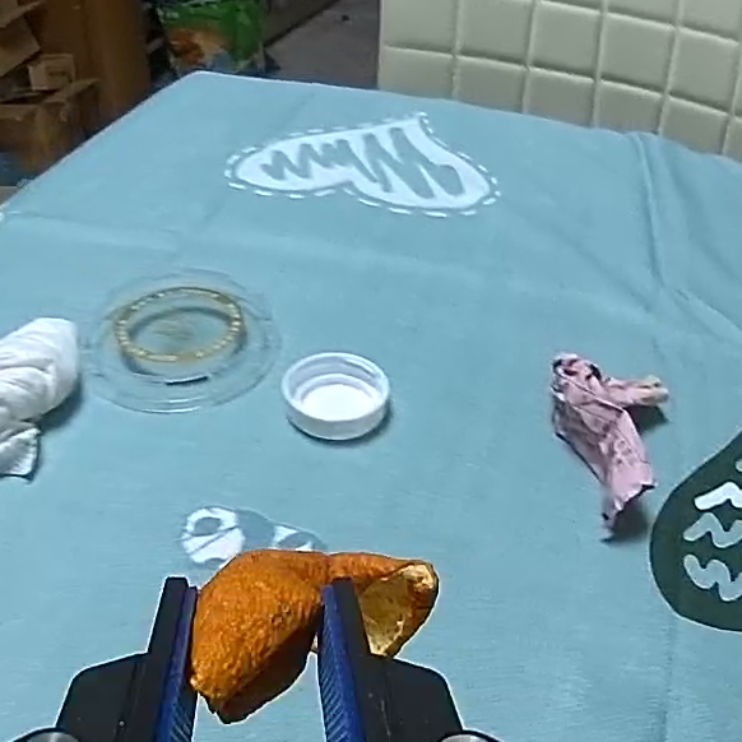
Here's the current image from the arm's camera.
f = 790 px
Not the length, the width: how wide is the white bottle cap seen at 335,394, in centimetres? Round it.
About 4 centimetres
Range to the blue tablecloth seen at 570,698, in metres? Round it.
About 0.21 metres
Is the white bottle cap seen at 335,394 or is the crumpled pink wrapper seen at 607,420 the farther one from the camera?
The white bottle cap
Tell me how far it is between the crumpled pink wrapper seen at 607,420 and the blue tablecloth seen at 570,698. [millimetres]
About 103 millimetres
